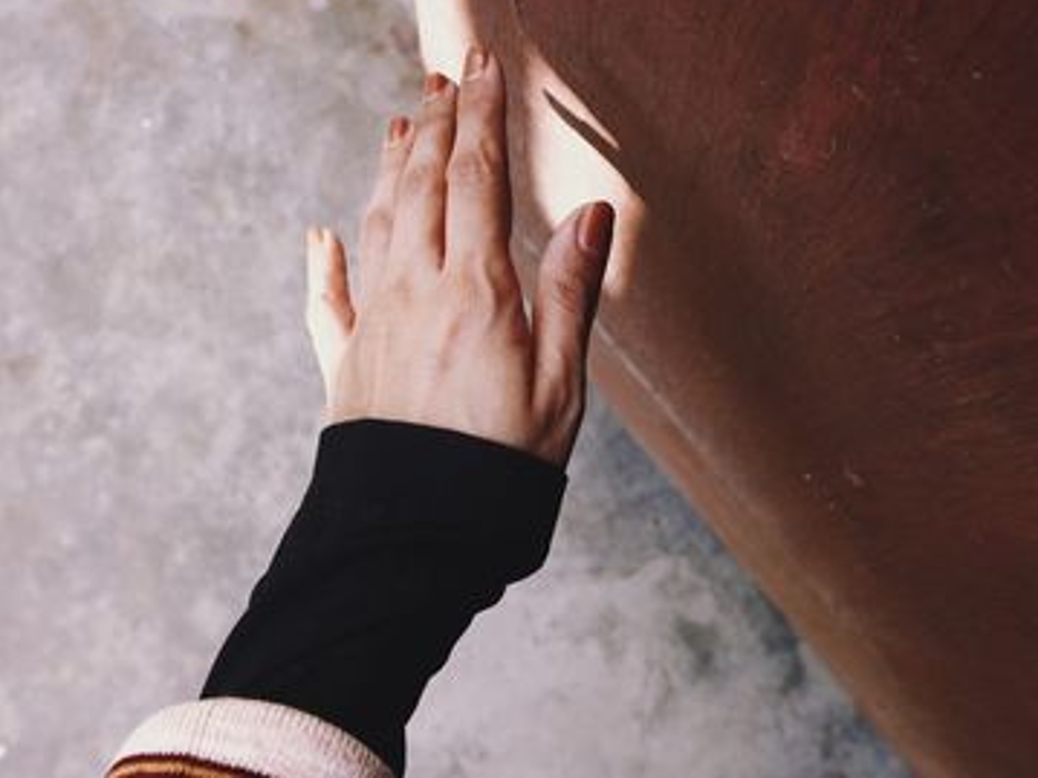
What distance separates the ribbed cuff @ 252,741 from the camera (cm)? About 68.1 cm.
How long is the ribbed cuff @ 252,741 in actual size (cm)? About 10.0 cm.
